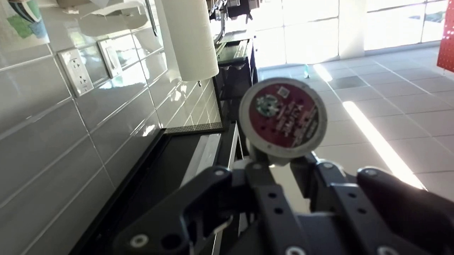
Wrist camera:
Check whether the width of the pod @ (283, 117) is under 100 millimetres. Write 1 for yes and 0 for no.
1
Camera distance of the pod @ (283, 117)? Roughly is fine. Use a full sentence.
From where the picture was taken, the pod @ (283, 117) is about 14 centimetres away.
